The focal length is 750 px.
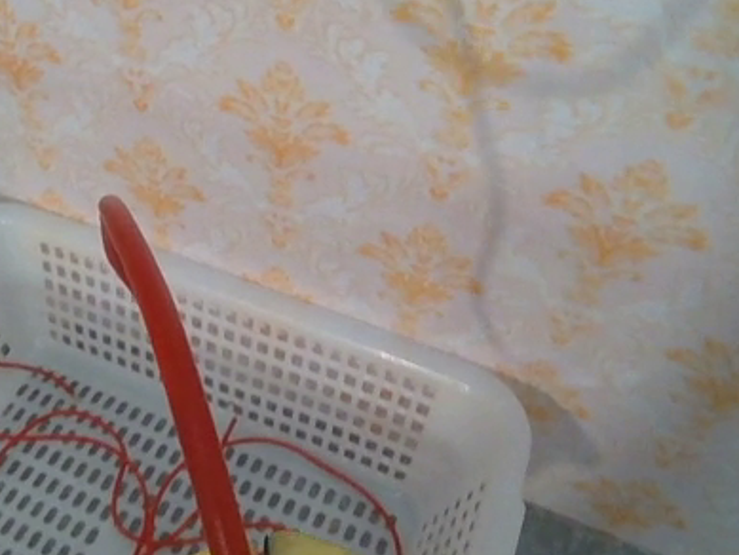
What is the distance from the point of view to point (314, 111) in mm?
309

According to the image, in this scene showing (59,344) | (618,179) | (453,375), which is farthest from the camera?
(59,344)

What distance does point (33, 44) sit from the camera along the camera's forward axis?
1.098ft

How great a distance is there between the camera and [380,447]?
0.429 m

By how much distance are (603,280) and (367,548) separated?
0.204m

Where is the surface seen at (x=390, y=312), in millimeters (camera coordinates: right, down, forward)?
(10, 18, 385)

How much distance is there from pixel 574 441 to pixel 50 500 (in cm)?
29.4

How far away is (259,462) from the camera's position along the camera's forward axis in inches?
17.48

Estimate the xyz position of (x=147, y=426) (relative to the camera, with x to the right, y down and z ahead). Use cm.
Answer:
(-13.8, 9.3, 44.9)

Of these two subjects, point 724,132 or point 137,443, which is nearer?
point 724,132

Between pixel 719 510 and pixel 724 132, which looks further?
pixel 719 510

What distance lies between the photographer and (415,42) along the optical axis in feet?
0.894

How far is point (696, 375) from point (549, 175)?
0.389 ft

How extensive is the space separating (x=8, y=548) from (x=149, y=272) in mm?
398

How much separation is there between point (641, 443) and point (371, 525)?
15.1 centimetres

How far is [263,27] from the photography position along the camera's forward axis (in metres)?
0.289

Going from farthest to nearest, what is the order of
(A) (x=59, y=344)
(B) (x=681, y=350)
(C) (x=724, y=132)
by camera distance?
(A) (x=59, y=344), (B) (x=681, y=350), (C) (x=724, y=132)

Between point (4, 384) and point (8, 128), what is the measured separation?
6.67 inches

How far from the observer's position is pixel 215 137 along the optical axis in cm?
33.9

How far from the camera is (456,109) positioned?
287 mm

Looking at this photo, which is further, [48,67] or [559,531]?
[559,531]

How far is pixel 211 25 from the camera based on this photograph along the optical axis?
29.6cm

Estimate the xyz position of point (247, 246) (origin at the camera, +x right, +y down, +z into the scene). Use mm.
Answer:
(-64, -16, 387)
